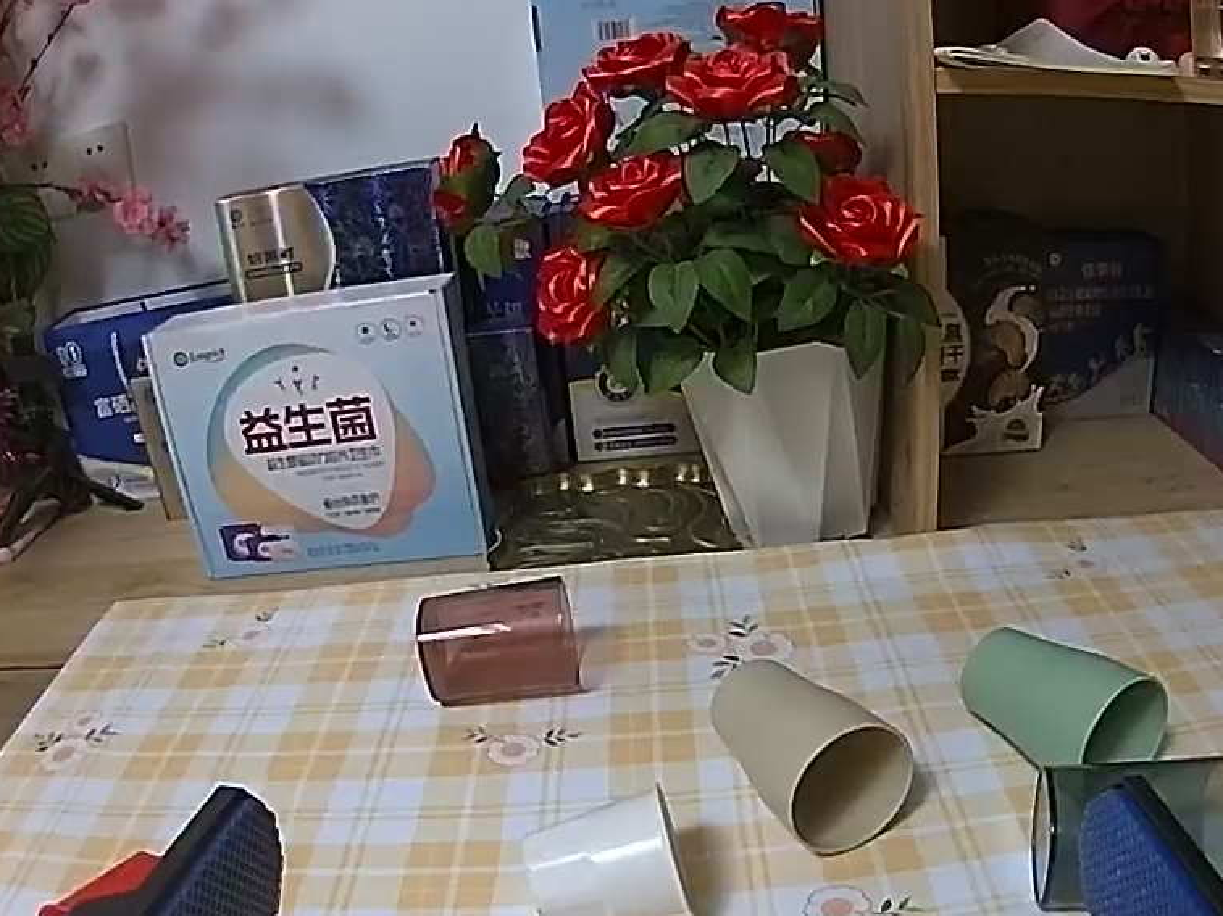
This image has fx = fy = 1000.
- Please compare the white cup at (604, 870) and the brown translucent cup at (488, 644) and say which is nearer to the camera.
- the white cup
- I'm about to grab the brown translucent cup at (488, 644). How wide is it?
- 9.8 centimeters
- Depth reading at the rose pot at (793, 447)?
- 75.0 centimeters
